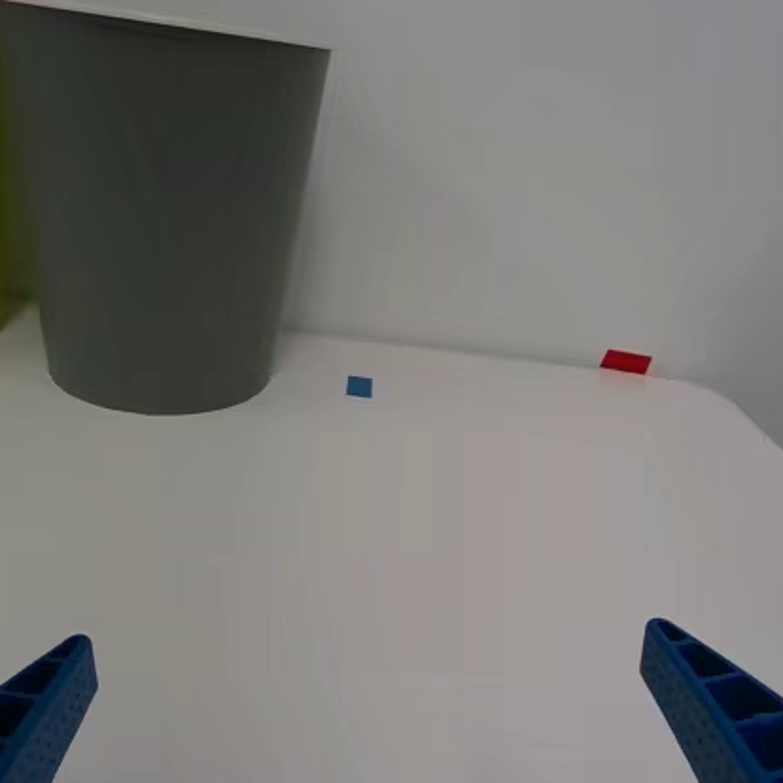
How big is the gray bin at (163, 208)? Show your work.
True size ~ 22.7 cm
Edge pixels: (104, 404), (162, 25)
Size in the image = sqrt((162 - 104)**2 + (404 - 25)**2) = 383 px
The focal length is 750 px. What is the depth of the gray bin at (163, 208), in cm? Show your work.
Distance from the camera = focal length * true size / size in the image = 750 * 22.7 / 383 = 44.5 cm
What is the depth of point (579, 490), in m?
0.47
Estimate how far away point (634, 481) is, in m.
0.49
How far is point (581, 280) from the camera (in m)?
0.65
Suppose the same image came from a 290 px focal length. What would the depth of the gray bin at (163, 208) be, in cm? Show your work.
Distance from the camera = focal length * true size / size in the image = 290 * 22.7 / 383 = 17.2 cm
